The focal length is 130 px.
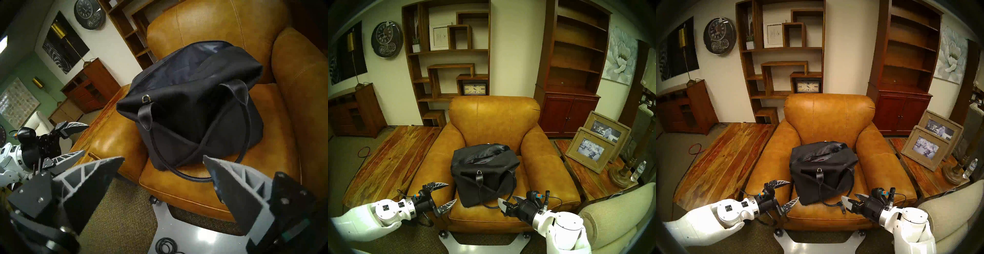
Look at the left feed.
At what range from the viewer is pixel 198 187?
36.7 centimetres

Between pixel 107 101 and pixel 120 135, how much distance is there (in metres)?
2.42

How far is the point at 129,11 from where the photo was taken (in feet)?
4.80

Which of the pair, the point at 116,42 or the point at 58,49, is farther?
the point at 58,49

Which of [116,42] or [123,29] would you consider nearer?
[123,29]

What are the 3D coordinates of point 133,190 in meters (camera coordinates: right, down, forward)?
(-0.253, 0.577, 1.041)

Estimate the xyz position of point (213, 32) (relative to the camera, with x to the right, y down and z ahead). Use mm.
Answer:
(238, -425, 516)

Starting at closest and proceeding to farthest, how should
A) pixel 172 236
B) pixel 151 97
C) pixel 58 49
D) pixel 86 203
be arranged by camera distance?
pixel 86 203, pixel 151 97, pixel 172 236, pixel 58 49

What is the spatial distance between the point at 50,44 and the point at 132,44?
2.50 m

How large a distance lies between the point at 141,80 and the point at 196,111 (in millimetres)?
238

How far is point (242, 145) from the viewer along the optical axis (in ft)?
1.04

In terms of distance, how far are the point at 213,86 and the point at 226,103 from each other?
52mm

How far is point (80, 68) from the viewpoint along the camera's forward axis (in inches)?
105.48

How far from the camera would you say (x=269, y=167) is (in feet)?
0.93

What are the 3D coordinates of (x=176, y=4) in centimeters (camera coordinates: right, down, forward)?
(13.5, -116.6, 102.8)

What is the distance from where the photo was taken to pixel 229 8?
43.6 cm

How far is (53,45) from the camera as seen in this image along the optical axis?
2319mm

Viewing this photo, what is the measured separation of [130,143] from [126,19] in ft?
6.22

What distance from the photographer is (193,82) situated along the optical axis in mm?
245

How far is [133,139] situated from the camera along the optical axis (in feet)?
1.65

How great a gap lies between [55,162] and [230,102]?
1.233 ft

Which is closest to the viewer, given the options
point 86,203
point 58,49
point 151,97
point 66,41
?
point 86,203

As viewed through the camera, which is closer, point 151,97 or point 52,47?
point 151,97
